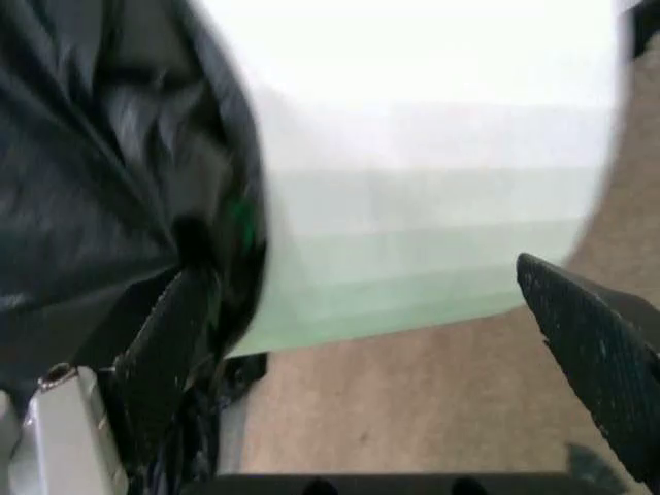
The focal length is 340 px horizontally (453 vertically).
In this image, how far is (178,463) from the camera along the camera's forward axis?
2.745 feet

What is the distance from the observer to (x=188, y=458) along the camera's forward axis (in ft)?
2.761

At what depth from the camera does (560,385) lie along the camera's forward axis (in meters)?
0.360

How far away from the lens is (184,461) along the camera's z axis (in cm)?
84.2
